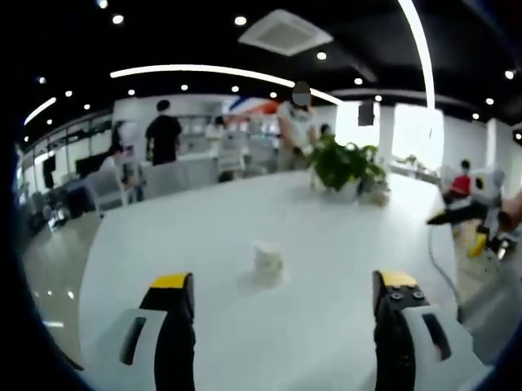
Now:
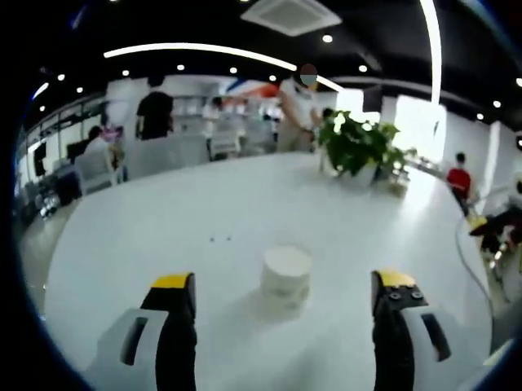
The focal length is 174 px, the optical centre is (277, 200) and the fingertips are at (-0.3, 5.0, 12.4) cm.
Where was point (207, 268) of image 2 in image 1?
[209, 274]
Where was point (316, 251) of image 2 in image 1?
[303, 259]
